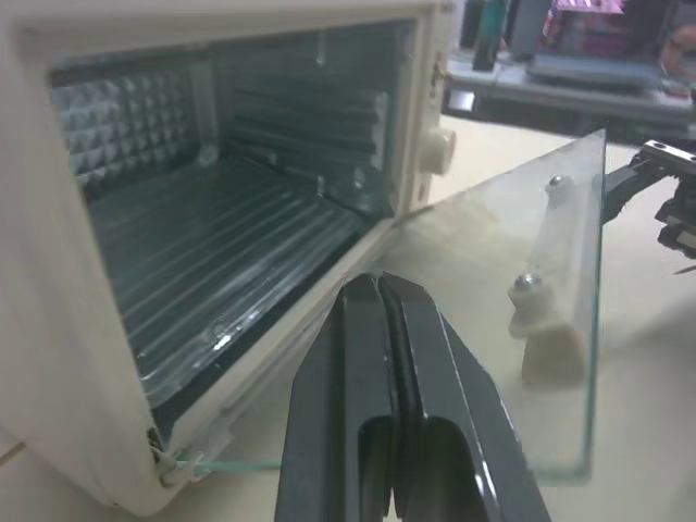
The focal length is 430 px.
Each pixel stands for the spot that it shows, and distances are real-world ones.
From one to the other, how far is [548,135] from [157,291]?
55.5 centimetres

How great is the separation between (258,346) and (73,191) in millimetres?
128

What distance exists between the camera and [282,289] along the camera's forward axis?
262 mm

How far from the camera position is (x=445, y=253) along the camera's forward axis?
35.0 centimetres

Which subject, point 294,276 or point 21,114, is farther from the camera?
point 294,276

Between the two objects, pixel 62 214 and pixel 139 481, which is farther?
pixel 139 481

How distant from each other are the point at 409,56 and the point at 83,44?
21.9cm

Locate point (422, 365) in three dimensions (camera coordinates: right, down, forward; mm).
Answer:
(11, 16, 65)

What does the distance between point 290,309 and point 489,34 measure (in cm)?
103.8

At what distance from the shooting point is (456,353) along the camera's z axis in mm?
69

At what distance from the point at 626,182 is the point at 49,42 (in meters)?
0.291

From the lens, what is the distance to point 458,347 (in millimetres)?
70

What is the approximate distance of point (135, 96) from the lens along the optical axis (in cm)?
34.4

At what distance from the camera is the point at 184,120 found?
0.391m

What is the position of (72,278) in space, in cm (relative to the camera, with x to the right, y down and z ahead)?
(-6.9, 0.4, 10.6)

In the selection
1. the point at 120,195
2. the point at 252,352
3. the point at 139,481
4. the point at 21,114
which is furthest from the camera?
the point at 120,195

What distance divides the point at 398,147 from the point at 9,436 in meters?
0.284

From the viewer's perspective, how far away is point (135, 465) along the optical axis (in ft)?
0.477

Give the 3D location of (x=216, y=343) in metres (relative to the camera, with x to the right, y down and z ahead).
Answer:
(-0.066, 0.041, 0.217)

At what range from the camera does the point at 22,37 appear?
3.35 inches

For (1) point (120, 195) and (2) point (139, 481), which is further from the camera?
(1) point (120, 195)

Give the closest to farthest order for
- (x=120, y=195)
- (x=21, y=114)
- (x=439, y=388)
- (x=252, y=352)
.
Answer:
1. (x=439, y=388)
2. (x=21, y=114)
3. (x=252, y=352)
4. (x=120, y=195)

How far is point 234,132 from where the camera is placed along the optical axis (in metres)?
0.407
